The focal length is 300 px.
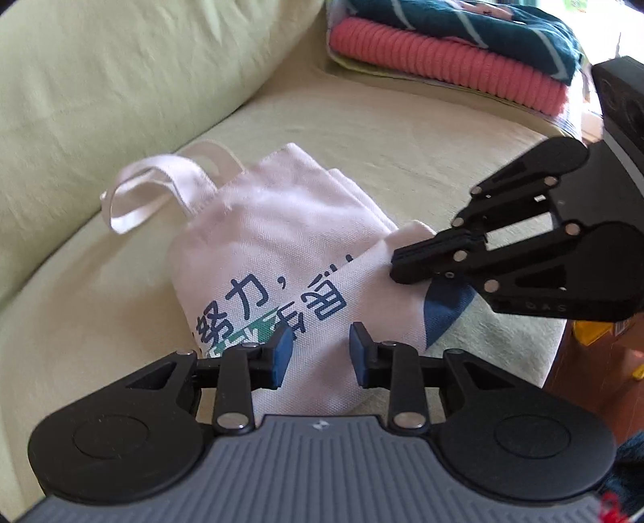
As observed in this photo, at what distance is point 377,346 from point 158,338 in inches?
7.51

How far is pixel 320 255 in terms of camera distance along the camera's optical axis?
0.650 ft

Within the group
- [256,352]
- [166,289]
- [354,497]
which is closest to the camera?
[354,497]

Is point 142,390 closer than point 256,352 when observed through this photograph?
Yes

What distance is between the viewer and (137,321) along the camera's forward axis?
22.2 cm

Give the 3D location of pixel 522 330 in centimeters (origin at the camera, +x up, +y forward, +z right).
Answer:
(-4.7, 17.4, 13.9)

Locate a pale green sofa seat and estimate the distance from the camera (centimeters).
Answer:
(402, 141), 34.8 centimeters

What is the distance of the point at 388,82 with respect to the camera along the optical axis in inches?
20.66

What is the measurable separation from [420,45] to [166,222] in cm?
55.8

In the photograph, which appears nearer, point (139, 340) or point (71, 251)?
point (139, 340)

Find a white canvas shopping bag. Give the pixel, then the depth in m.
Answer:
(281, 241), 0.205 m

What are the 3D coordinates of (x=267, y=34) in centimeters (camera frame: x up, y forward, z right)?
(45.4, 46.1, -11.3)

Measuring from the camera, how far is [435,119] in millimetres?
386

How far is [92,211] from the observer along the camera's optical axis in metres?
0.35

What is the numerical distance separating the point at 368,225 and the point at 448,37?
20.61 inches

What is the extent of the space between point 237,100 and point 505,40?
52.8cm

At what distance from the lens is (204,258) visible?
210mm

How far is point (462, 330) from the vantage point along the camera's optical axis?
0.603 feet

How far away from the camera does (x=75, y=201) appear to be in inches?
12.71
